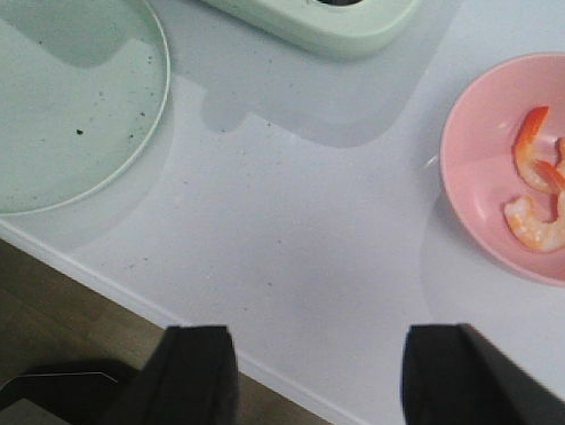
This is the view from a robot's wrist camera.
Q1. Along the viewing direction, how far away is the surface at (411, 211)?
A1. 35.6 cm

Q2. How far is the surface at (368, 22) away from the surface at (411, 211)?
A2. 11.8 cm

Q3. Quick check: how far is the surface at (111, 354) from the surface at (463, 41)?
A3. 93.0 cm

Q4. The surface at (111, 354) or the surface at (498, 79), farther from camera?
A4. The surface at (111, 354)

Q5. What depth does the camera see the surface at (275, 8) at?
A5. 33.6 cm

